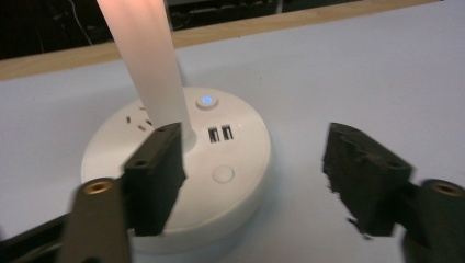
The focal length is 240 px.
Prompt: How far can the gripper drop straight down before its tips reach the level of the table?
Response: 0.052 m

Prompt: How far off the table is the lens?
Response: 0.140 m

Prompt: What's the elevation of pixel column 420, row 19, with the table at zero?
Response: 0.000 m

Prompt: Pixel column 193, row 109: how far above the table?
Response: 0.030 m

